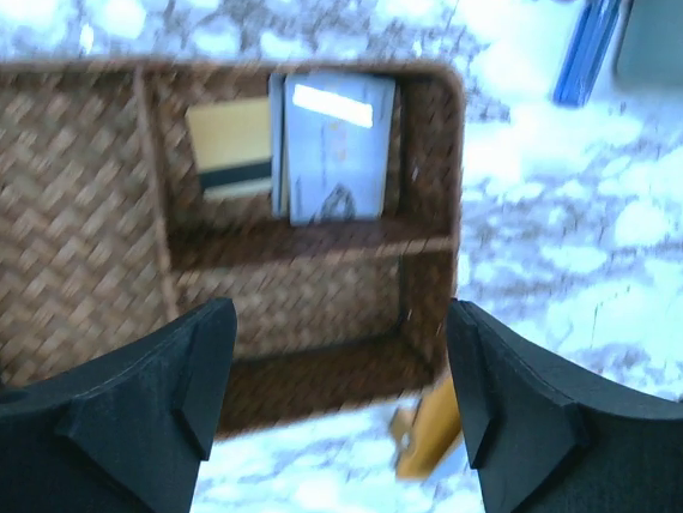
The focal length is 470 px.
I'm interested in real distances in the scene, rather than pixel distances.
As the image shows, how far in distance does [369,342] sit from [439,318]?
77 mm

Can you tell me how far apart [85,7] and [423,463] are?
1.281 ft

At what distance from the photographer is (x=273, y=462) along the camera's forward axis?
1.199 ft

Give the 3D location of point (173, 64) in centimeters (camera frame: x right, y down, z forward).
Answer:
(-7.6, -8.7, 21.4)

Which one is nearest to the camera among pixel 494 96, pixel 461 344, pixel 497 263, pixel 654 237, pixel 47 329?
pixel 461 344

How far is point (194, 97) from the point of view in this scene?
26.8 cm

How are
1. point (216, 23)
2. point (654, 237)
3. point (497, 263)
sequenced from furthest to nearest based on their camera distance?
1. point (654, 237)
2. point (497, 263)
3. point (216, 23)

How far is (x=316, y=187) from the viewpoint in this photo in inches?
11.47

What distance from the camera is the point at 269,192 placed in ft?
0.973

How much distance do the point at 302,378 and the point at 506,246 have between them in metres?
0.189

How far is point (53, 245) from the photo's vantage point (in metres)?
0.273

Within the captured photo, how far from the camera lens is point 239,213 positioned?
296 millimetres

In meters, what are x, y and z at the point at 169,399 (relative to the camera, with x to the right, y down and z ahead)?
(-0.037, 0.031, 0.102)

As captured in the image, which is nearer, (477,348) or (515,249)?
(477,348)

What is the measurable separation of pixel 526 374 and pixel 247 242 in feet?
0.668

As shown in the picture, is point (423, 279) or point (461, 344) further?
point (423, 279)

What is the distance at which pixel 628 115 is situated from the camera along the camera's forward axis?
1.193ft

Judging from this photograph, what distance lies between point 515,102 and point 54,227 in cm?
30.9

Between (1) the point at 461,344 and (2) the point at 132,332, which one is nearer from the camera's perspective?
(1) the point at 461,344

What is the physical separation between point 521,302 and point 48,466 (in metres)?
0.378

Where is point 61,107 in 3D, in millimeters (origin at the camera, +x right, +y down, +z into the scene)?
(-149, -79, 253)

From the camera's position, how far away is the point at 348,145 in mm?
288

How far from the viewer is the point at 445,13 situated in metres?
0.297
